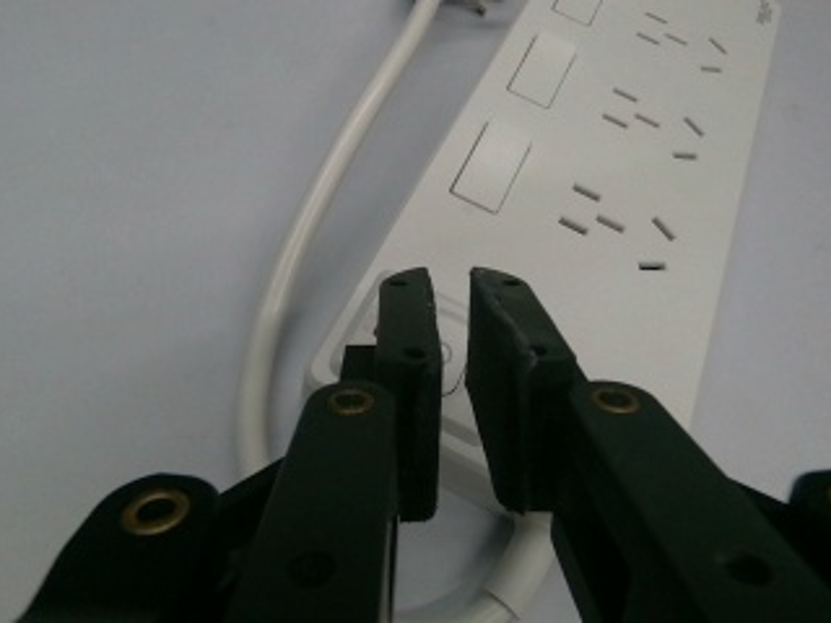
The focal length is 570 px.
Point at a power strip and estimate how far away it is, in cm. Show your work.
Position in the image: (577, 193)
Opposite edges: (441, 144), (715, 307)
Span in the image = √((715 − 441)² + (307 − 144)²) = 319 px
Real span ≈ 8.4 cm
Depth = focal length × real span ÷ span in the image = 570 × 8.4 ÷ 319 = 15.0 cm
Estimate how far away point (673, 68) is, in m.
0.184
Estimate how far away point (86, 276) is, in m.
0.147
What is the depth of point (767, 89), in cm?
22.6
